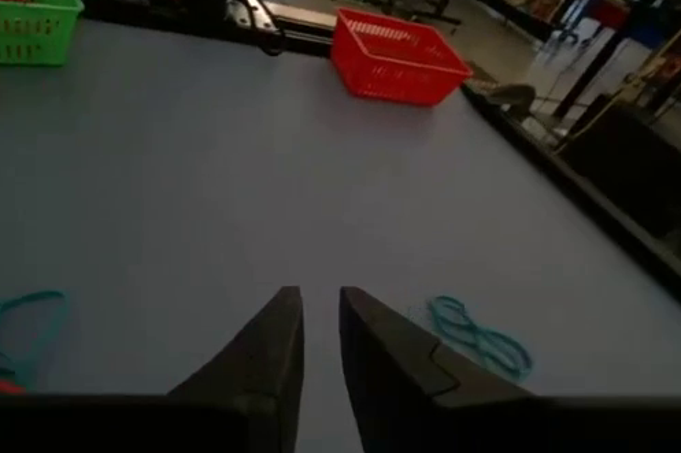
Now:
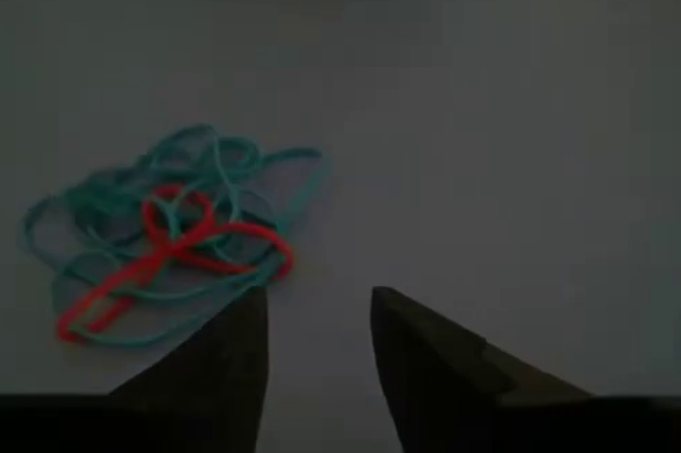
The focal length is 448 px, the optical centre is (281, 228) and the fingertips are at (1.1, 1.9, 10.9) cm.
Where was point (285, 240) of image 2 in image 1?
[22, 388]
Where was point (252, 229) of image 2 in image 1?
out of view
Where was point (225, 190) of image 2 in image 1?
out of view
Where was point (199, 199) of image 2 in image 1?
out of view
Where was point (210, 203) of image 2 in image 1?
out of view
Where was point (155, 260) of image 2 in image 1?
out of view
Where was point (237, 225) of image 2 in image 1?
out of view
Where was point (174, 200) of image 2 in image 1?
out of view
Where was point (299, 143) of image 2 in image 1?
[38, 287]
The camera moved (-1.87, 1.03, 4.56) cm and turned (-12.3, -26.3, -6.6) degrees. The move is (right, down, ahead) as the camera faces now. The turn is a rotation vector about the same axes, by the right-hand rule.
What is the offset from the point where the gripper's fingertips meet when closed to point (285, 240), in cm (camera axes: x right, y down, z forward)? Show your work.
Match in image 1: (22, 388)
Lens distortion: small
With the camera's turn undone = (22, 388) rotated by (12.3, 26.3, 6.6) degrees = (249, 256)
Disparity in x = 249 - 285 = -36 px
Pixels from centre = 249 - 281 = -32 px
Depth = (focal length * move right - pixels from centre * move ahead) / disparity = (448 * (-1.87) - (-32) * 4.56) / (-36) = (-837.76 - (-145.92)) / (-36) = -691.84 / (-36) = 19.2 cm
Right of the camera = (x - centre x) * depth / focal length = (285 - 281) * 19.2 / 448 = 0.2 cm
Down from the camera = (y - centre y) * depth / focal length = (240 - 228) * 19.2 / 448 = 0.5 cm
From the fingertips = (right, down, depth) - fingertips = (0.2, 0.5, 19.2) - (1.1, 1.9, 10.9) = (-0.9, -1.4, 8.3) cm
Between the fingers? no
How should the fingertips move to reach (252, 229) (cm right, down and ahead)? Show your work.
Match in image 1: out of view, so can't triangulate
Depth: about 17.4 cm
Right of the camera = (x - centre x) * depth / focal length = (252 - 281) * 17.4 / 448 = -1.1 cm
Down from the camera = (y - centre y) * depth / focal length = (229 - 228) * 17.4 / 448 = 0.0 cm
From the fingertips = (right, down, depth) - fingertips = (-1.1, 0.0, 17.4) - (1.1, 1.9, 10.9) = (-2.2, -1.9, 6.5) cm
Between the fingers? no
